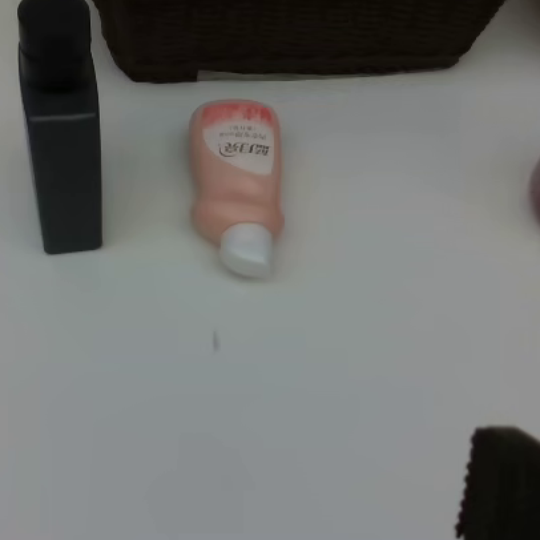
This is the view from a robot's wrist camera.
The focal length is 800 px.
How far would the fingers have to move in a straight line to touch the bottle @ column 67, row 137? 0.274 m
